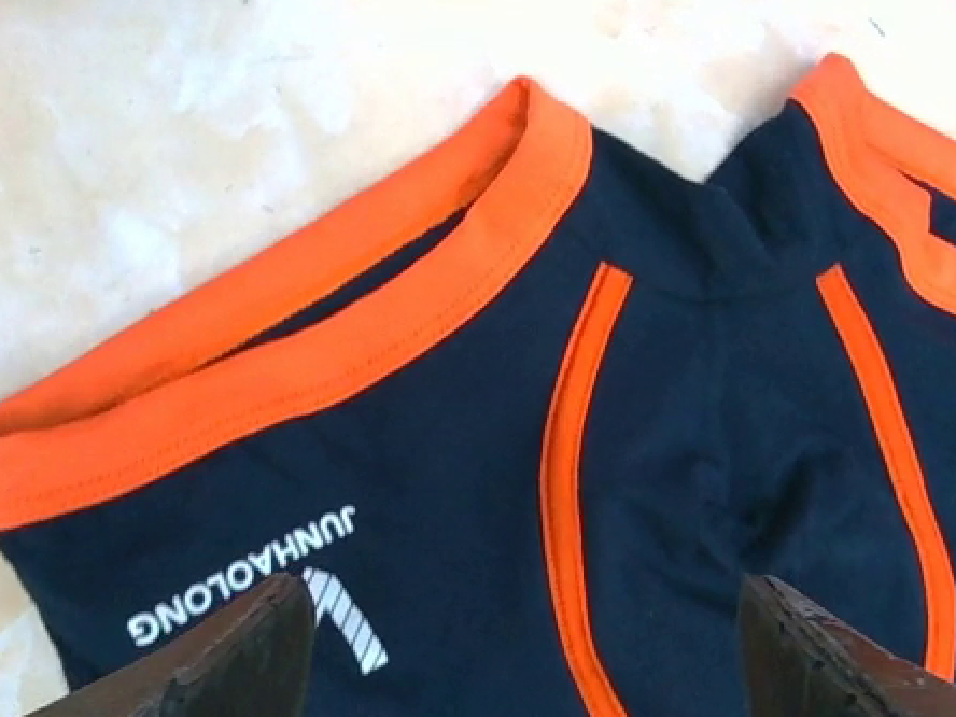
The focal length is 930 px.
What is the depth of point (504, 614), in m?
0.234
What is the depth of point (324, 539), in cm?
22.5
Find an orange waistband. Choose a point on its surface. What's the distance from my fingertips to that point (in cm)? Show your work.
Where the fingertips would meet: pixel (521, 601), depth ~ 14.9 cm
Orange waistband: pixel (160, 395), depth ~ 21.3 cm
Forward = object depth - fingertip depth = 21.3 - 14.9 = 6.4 cm
Right of the fingertips ~ -8.3 cm
Down from the fingertips ~ -3.9 cm
Straight-line distance = sqrt(forward**2 + right**2 + down**2) = sqrt(6.4**2 + (-8.3)**2 + (-3.9)**2) = 11.2 cm
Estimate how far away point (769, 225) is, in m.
0.252
